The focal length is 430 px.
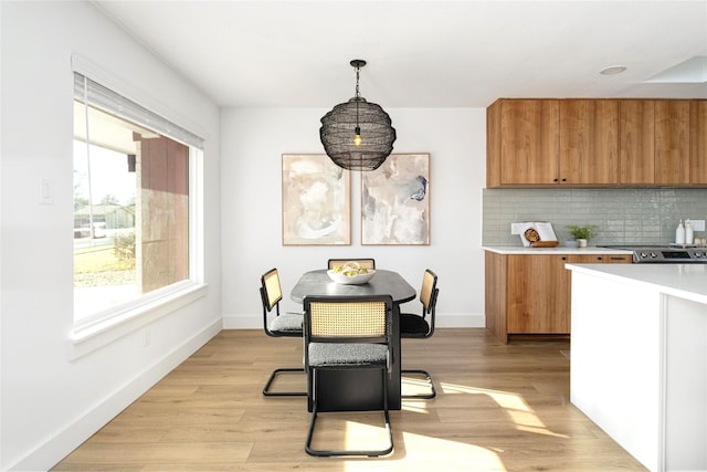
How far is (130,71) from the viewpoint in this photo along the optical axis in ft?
9.37

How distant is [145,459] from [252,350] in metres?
1.83

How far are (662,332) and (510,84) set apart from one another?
2.70 metres

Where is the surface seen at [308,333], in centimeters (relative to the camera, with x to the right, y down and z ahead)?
(-23, 50, 222)

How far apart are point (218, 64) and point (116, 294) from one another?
1.89 m

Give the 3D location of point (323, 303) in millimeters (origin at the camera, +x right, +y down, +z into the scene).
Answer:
(-154, 342, 2188)

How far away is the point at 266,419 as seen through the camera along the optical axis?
2.56m

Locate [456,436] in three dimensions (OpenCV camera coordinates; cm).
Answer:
(56, 109, 235)

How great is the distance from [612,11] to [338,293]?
234cm

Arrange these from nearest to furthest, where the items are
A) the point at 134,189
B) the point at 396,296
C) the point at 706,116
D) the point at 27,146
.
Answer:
1. the point at 27,146
2. the point at 396,296
3. the point at 134,189
4. the point at 706,116

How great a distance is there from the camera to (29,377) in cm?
195

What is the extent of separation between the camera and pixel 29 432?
1.94 metres

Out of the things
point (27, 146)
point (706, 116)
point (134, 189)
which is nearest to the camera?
point (27, 146)

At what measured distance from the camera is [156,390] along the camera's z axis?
301 cm

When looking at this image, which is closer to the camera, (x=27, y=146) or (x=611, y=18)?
(x=27, y=146)

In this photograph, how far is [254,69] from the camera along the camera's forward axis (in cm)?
349

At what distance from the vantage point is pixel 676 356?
6.30ft

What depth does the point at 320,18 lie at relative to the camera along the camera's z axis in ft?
8.60

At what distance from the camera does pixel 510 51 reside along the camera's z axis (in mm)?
3145

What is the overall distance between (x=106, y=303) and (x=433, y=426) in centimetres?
219

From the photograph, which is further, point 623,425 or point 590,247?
point 590,247

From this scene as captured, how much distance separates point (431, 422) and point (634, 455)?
39.6 inches
